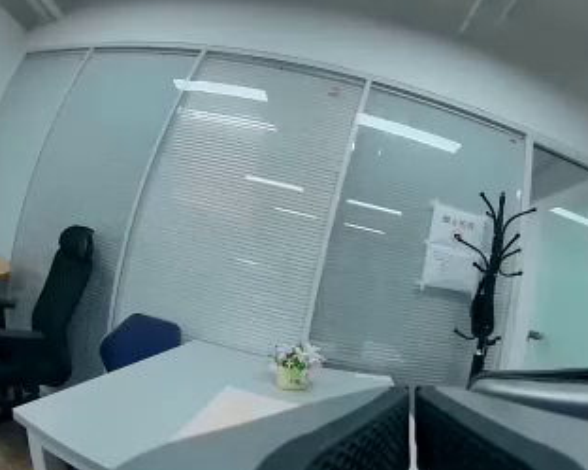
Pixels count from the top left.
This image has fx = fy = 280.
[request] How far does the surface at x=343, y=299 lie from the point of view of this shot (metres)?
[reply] 1.36
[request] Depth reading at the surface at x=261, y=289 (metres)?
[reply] 1.44
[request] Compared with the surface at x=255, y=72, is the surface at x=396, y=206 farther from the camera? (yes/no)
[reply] no
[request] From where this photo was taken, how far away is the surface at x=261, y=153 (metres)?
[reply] 1.56
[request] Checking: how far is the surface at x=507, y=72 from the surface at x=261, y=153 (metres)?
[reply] 1.70
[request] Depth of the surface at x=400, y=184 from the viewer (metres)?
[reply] 1.40
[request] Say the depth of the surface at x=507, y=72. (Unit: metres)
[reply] 1.39
